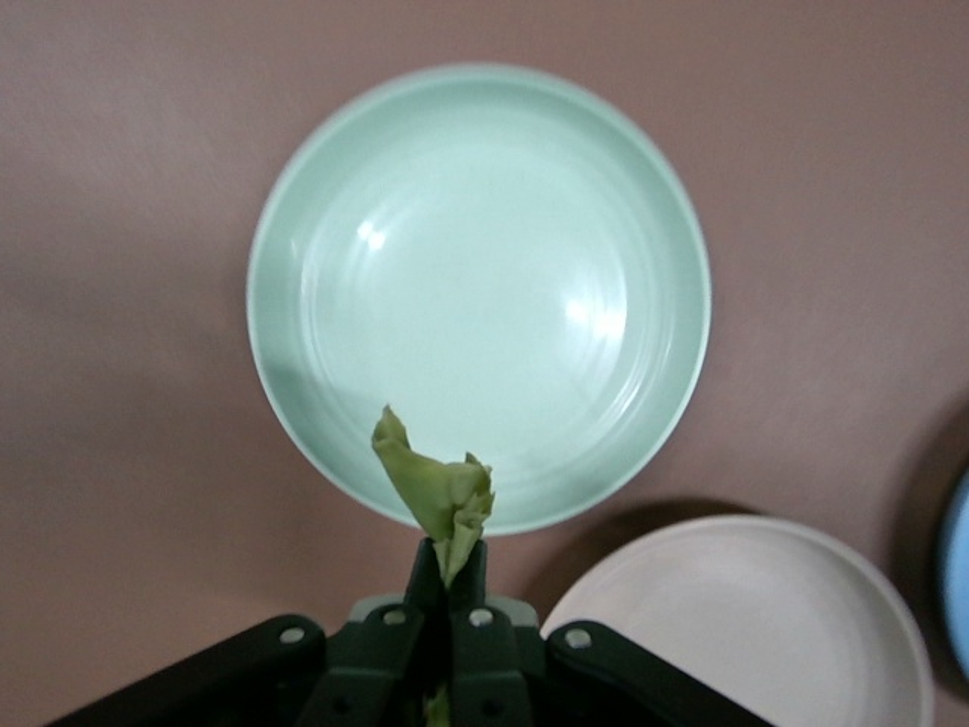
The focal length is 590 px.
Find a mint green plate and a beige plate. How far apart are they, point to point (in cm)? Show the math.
Mint green plate: at (479, 296), depth ≈ 26.9 cm
Beige plate: at (742, 629), depth ≈ 28.9 cm
Difference in the image plane ≈ 20.8 cm
Depth difference = 28.9 − 26.9 = 2.0 cm
Straight-line distance = √(difference in the image plane² + depth difference²) = √(20.8² + 2.0²) = 20.9 cm
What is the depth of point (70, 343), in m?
0.27
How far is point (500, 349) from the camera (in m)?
0.27
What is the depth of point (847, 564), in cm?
27.1
